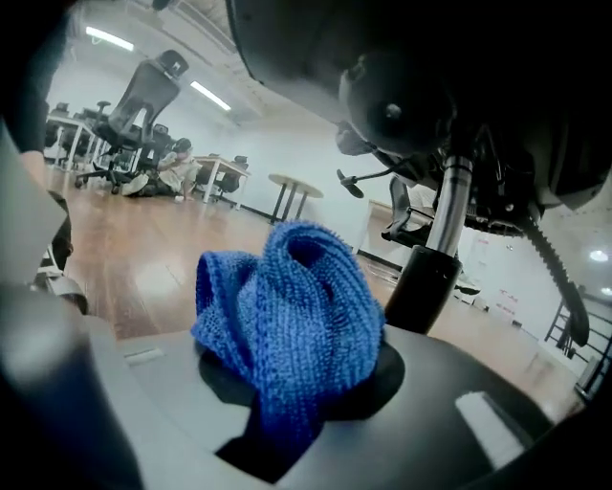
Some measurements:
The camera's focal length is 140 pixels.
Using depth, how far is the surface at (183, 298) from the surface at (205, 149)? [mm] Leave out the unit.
4655
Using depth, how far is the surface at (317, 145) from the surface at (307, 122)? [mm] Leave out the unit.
751
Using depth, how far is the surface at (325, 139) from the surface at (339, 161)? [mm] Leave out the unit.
610
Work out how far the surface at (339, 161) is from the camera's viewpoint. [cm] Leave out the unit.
255.1
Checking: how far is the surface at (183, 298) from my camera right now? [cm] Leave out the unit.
25.7
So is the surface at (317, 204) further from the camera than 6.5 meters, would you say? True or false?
false
